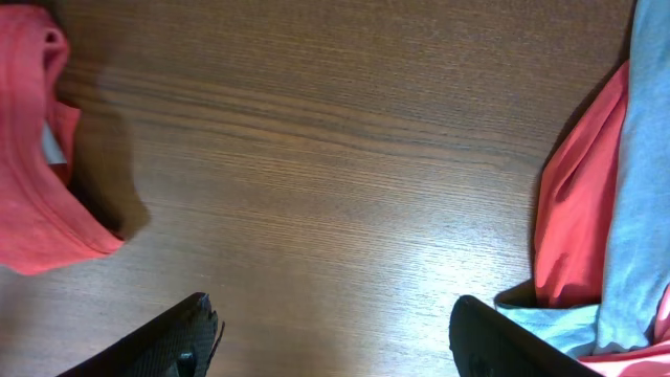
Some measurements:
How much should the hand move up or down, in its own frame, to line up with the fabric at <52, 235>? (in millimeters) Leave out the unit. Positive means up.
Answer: -74
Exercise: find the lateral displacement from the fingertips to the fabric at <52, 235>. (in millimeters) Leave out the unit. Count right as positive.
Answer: -223
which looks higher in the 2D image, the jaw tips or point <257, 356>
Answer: the jaw tips
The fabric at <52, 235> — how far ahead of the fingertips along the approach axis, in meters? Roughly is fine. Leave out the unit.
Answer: 0.15
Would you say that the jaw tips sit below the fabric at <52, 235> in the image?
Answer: yes
